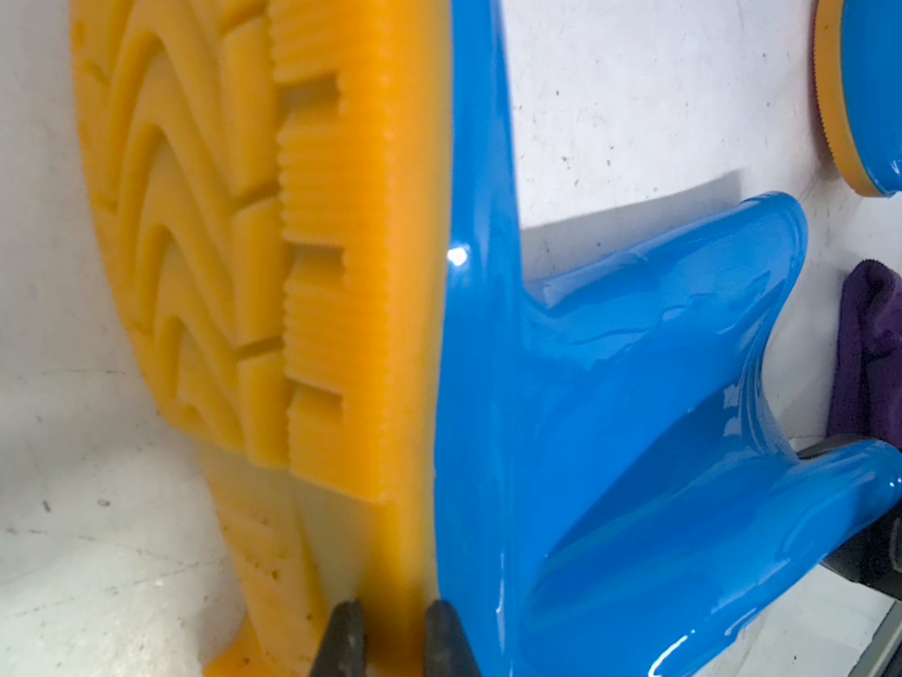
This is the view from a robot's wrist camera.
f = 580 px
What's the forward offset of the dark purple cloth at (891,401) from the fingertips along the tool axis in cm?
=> 19.9 cm
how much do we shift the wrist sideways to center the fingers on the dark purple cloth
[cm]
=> 28.7 cm to the right
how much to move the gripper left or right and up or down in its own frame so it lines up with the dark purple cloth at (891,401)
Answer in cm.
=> 28.7 cm to the right / 10.5 cm down
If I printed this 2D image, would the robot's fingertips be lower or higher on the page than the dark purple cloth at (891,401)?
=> lower
